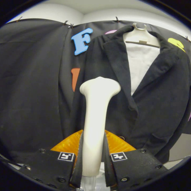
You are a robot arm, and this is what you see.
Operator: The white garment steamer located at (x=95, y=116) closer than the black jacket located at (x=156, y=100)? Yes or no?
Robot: Yes.
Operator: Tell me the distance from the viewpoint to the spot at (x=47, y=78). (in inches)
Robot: It's 27.9 inches away.
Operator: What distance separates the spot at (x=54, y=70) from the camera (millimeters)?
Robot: Looks like 742 millimeters.
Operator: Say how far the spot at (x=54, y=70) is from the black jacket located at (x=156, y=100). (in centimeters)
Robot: roughly 85.4 centimeters
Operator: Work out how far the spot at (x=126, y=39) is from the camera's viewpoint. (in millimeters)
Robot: Looks like 218 millimeters.
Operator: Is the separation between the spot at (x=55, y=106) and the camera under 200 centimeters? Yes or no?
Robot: Yes.
